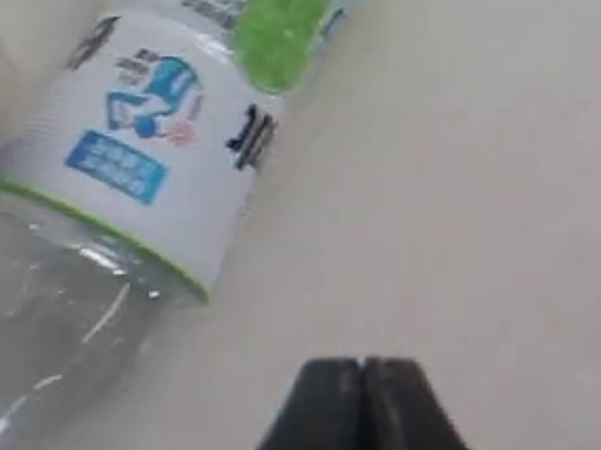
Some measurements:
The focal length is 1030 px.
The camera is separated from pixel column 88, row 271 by 0.254 meters.
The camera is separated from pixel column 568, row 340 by 0.314 meters.
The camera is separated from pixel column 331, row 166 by 0.328 meters.
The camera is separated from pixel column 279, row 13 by 0.273 meters.
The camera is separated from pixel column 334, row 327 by 0.316 meters.
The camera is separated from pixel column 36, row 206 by 0.253 meters.
